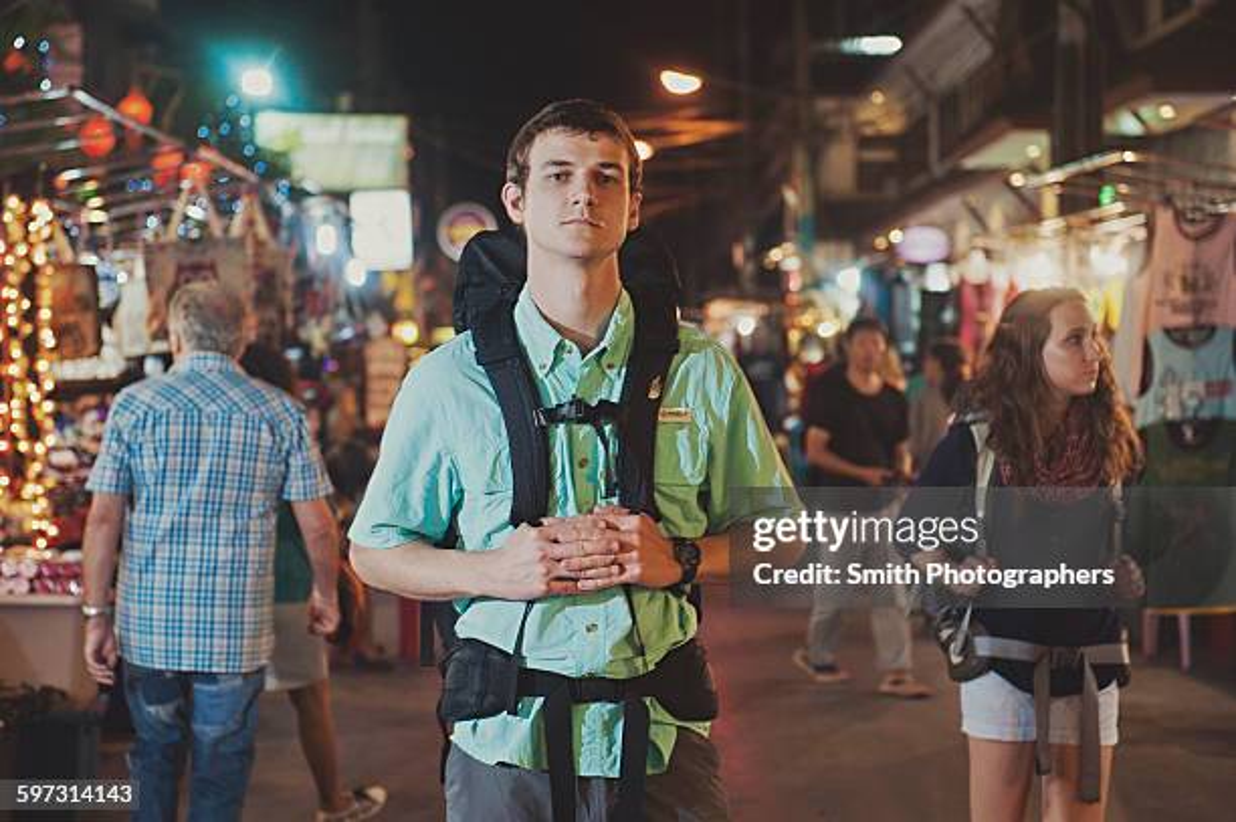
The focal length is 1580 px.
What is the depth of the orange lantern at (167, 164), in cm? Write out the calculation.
Opposite edges: (166, 145), (166, 187)
Real size: about 26.1 cm
Size in pixels = 187 - 145 = 42 px
Depth = focal length * real size / size in pixels = 1580 * 26.1 / 42 = 981.9 cm
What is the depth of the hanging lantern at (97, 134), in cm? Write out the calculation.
Opposite edges: (97, 115), (97, 158)
Real size: about 24.2 cm
Size in pixels = 158 - 115 = 43 px
Depth = focal length * real size / size in pixels = 1580 * 24.2 / 43 = 889.2 cm
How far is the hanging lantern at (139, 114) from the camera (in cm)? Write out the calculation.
Opposite edges: (127, 91), (142, 143)
Real size: about 32.9 cm
Size in pixels = sqrt((142 - 127)^2 + (143 - 91)^2) = 54 px
Depth = focal length * real size / size in pixels = 1580 * 32.9 / 54 = 962.6 cm
